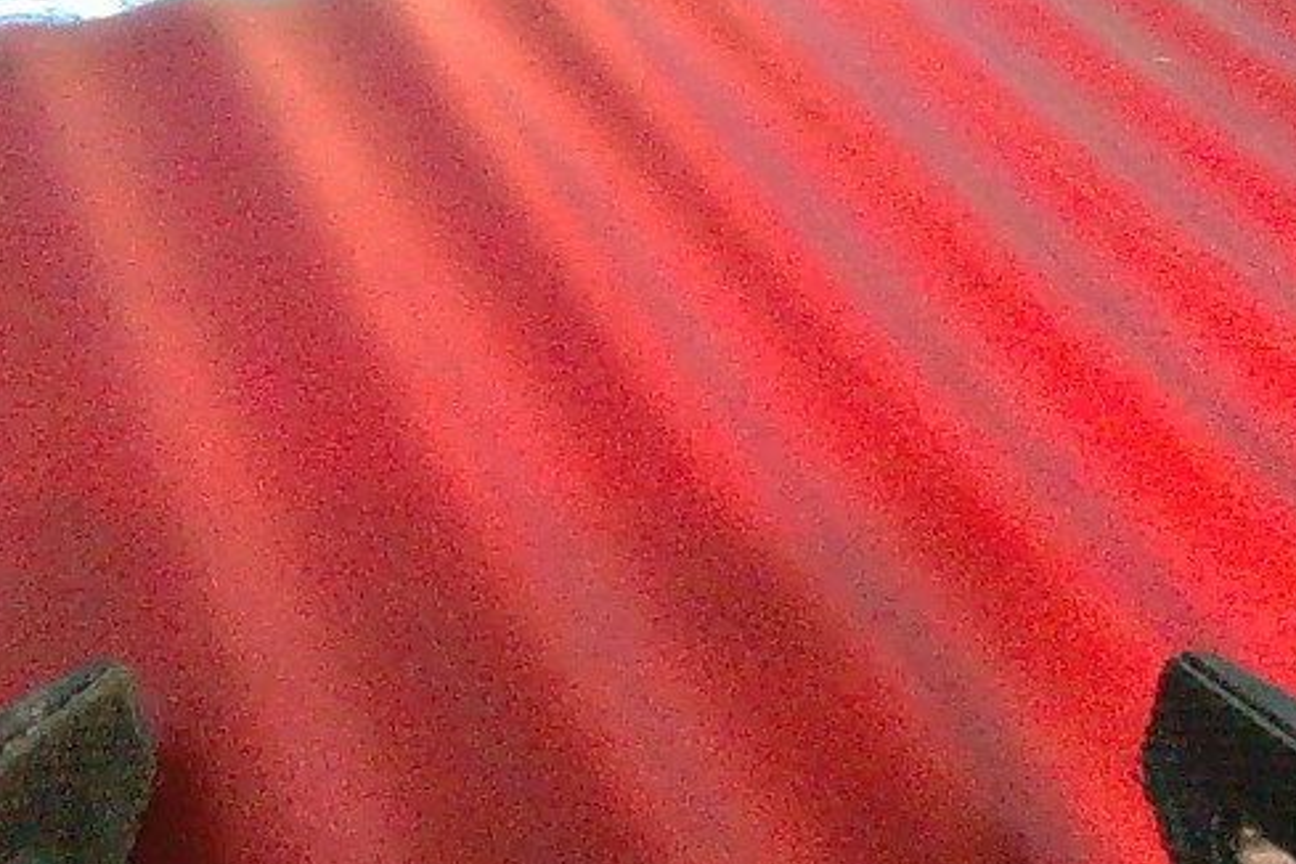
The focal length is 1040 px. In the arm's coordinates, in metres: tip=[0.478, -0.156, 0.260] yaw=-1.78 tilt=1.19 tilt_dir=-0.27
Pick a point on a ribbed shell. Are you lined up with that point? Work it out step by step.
Ribbed shell: pixel (661, 385)
Spot straight below the gripper: (626, 760)
Offset right in the image ~ 0.003 m
Offset up in the image ~ 0.047 m
Image right, in the arm's axes = (cos(yaw), sin(yaw)) = (cos(-1.78), sin(-1.78)) = (-0.208, -0.978)
Image up, in the arm's axes = (-sin(yaw), cos(yaw)) = (0.978, -0.208)
Move = offset right * image right + offset up * image up = 0.003 * (-0.208, -0.978) + 0.047 * (0.978, -0.208) = (0.045, -0.013) m
New position = tip + move = (0.478, -0.156) + (0.045, -0.013) = (0.523, -0.169) m
Length of the move = sqrt(0.045**2 + (-0.013)**2) = 0.047 m
Lined up (within 0.02 m)? 0.047 >= 0.02, so no
